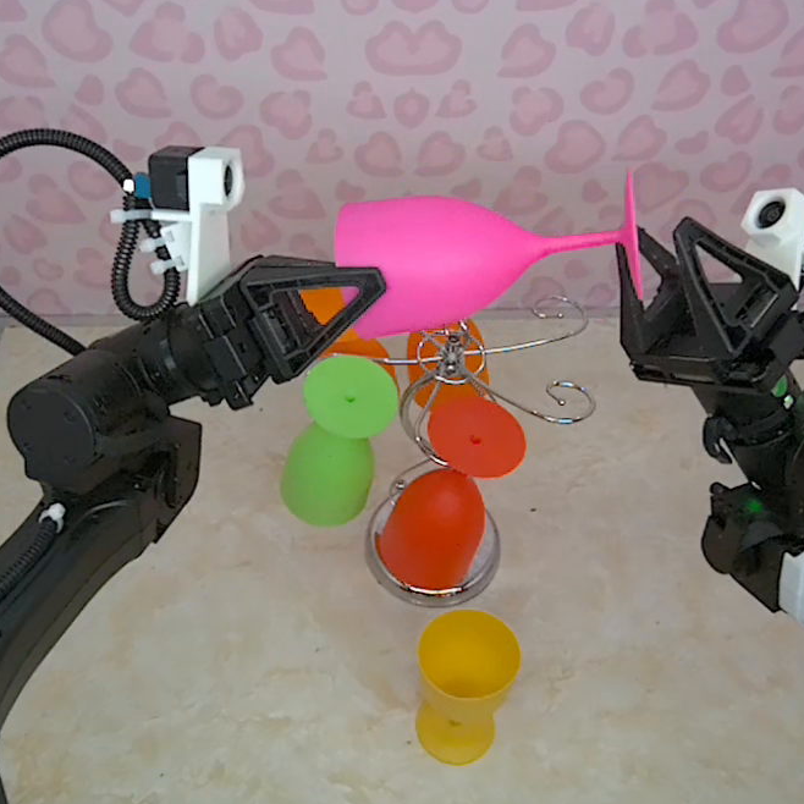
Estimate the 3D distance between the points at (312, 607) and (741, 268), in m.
0.598
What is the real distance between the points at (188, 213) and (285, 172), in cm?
60.0
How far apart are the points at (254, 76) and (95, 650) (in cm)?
63.1
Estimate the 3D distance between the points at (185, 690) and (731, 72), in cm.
87.5
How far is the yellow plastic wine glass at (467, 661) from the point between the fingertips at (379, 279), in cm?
43.7
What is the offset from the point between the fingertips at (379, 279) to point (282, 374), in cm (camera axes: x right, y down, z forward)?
-5.7, 5.4, 1.9
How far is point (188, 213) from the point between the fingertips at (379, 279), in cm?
11.3
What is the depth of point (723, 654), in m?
0.927
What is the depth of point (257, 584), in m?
0.983
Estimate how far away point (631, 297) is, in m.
0.559
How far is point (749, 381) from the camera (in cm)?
52.6
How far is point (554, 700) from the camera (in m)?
0.897
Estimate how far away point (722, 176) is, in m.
1.105
